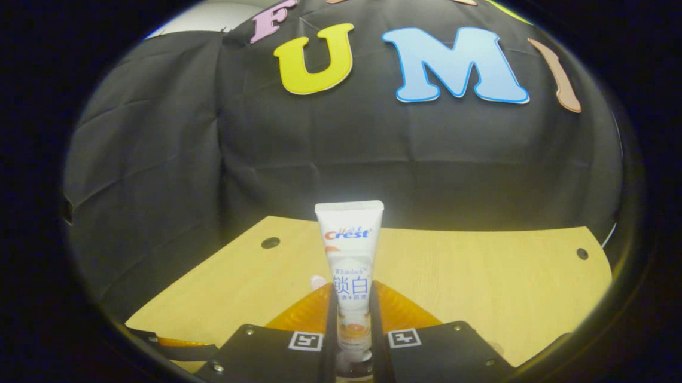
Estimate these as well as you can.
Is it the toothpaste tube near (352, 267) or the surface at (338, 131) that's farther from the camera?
the surface at (338, 131)

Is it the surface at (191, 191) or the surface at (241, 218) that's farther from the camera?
the surface at (241, 218)

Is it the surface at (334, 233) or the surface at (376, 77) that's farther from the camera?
the surface at (376, 77)

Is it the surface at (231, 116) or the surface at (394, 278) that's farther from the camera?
the surface at (231, 116)

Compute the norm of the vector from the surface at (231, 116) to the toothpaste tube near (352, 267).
0.87 m

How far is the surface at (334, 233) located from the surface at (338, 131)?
0.49 m

